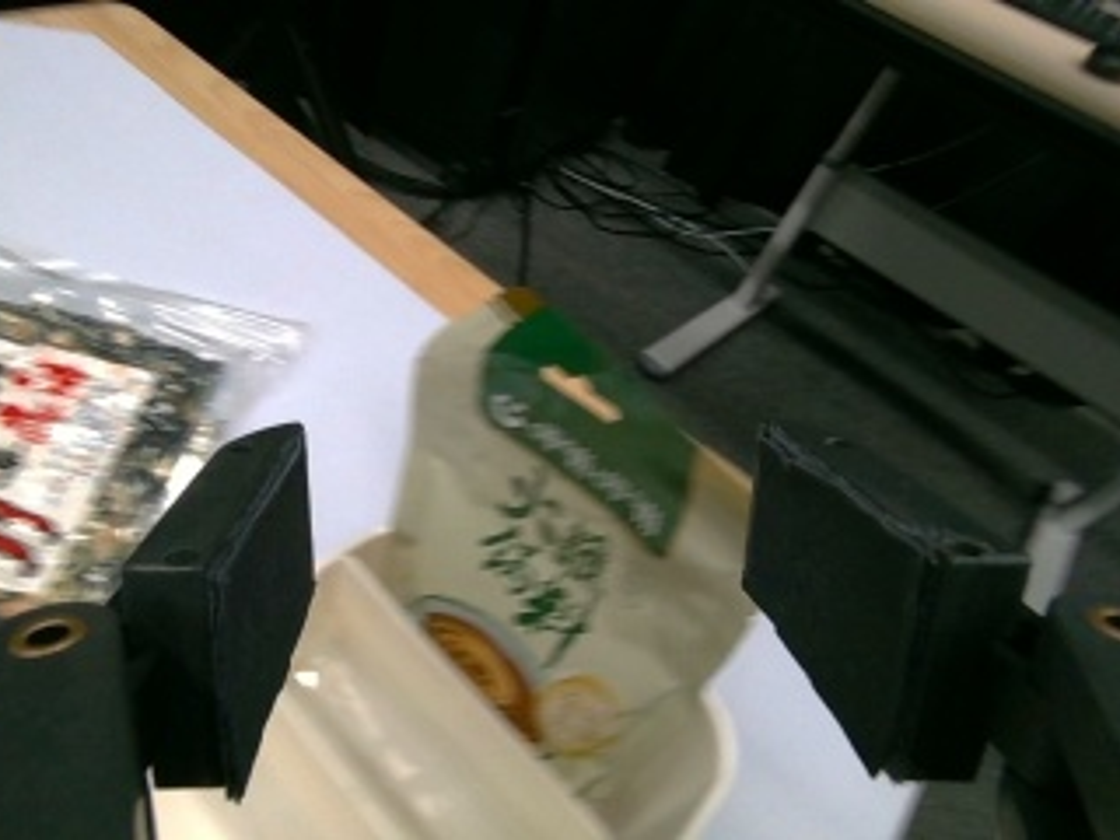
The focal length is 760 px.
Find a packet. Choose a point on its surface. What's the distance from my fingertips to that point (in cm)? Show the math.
Where the fingertips would meet: at (525, 465), depth: about 11.2 cm
Packet: at (561, 568), depth: about 23.6 cm
Forward = object depth - fingertip depth = 23.6 - 11.2 = 12.4 cm
Right of the fingertips: about 2.1 cm
Down from the fingertips: about 3.9 cm
Straight-line distance = sqrt(forward^2 + right^2 + down^2) = sqrt(12.4^2 + 2.1^2 + 3.9^2) = 13.2 cm
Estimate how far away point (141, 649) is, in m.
0.07
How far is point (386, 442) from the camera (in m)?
0.39
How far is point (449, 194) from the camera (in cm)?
174.1
